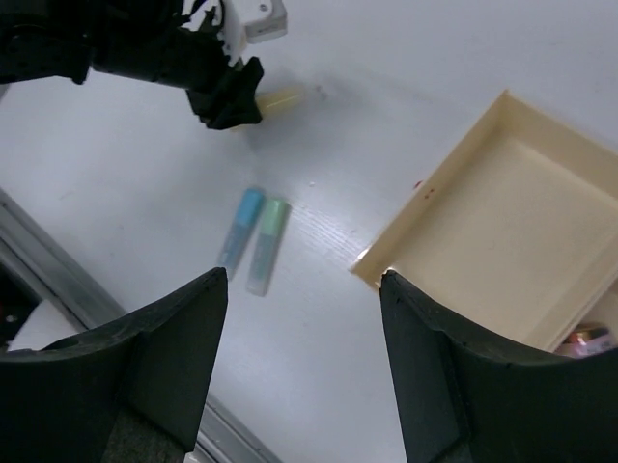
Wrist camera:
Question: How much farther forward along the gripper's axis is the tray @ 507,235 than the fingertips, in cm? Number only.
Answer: 16.3

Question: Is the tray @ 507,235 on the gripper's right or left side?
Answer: right

